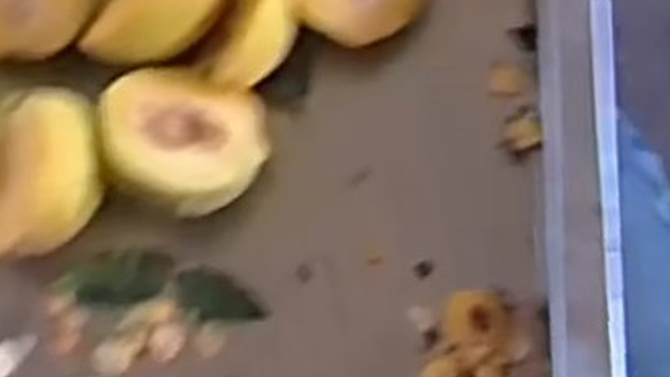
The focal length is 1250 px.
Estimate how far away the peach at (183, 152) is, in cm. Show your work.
Opposite edges: (99, 140), (270, 141)
Actual size ≈ 6.5 cm
Size in pixels = √((270 - 99)² + (141 - 140)²) = 171 px
Depth = focal length · actual size / size in pixels = 1250 · 6.5 / 171 = 47.5 cm
